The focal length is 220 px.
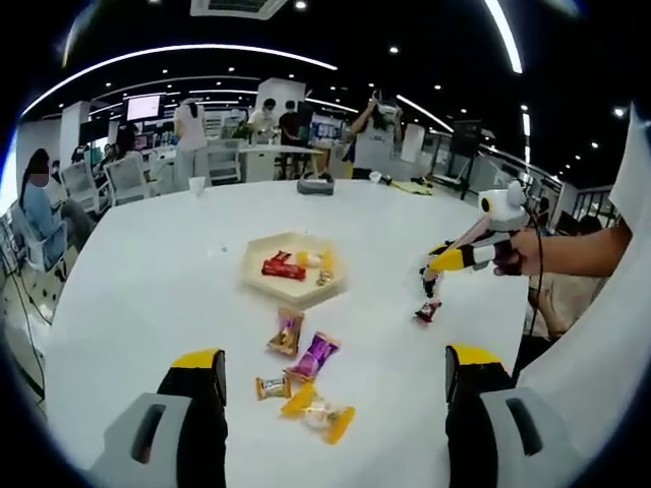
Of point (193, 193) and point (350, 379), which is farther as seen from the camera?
point (193, 193)

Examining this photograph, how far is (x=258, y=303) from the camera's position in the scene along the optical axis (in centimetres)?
33.8

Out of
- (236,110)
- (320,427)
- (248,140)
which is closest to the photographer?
(320,427)

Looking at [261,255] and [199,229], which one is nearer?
[261,255]

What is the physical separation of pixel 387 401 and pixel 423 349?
116mm

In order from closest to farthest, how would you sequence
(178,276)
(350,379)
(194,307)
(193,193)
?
(350,379), (194,307), (178,276), (193,193)

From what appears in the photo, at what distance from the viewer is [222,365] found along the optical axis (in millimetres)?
92

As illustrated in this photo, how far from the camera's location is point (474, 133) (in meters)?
1.387

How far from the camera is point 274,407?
19.5cm

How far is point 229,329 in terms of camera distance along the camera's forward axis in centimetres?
27.8

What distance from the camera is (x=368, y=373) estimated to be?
256 mm

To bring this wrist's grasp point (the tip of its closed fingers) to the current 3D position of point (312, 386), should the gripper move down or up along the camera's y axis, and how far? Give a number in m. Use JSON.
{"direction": "down", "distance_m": 0.112}

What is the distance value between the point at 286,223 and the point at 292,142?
3550mm

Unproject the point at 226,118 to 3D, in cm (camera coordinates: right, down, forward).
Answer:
(-288.7, -360.9, 460.2)

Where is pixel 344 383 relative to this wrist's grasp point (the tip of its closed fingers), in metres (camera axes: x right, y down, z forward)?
(0.019, 0.121, 0.114)

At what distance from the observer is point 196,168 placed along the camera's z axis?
172.8 cm

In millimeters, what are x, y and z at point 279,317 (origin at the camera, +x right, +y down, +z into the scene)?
(-79, 103, 309)

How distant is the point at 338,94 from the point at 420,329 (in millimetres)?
6221

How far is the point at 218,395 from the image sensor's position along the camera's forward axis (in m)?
0.067

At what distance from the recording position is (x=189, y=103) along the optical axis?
4.605 feet

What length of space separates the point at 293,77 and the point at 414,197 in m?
5.307

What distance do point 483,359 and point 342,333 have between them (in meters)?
0.254

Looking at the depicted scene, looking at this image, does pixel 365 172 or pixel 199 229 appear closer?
pixel 199 229

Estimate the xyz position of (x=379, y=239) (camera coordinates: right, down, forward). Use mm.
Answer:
(142, -31, 623)

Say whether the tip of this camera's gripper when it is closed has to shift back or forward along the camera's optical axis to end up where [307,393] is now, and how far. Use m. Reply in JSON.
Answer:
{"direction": "forward", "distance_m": 0.083}

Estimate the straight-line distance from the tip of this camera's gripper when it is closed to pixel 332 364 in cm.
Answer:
17.4

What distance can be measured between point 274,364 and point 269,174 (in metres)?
2.793
